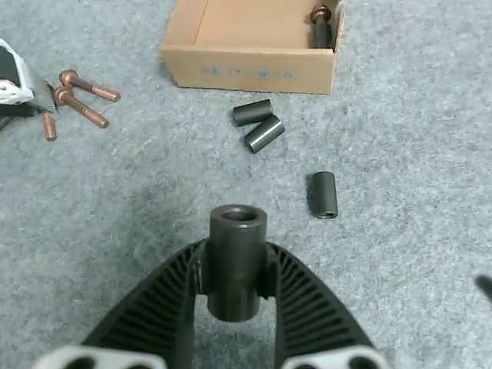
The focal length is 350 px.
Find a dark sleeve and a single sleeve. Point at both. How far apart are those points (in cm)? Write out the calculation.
Dark sleeve: at (237, 231), depth ~ 11.1 cm
Single sleeve: at (324, 194), depth ~ 26.5 cm
Difference across the image ~ 5.9 cm
Depth difference = 26.5 - 11.1 = 15.4 cm
Total distance = sqrt(difference across the image**2 + depth difference**2) = sqrt(5.9**2 + 15.4**2) = 16.5 cm
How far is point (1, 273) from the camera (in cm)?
31.0
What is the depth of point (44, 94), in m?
0.34
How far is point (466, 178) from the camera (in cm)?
26.3
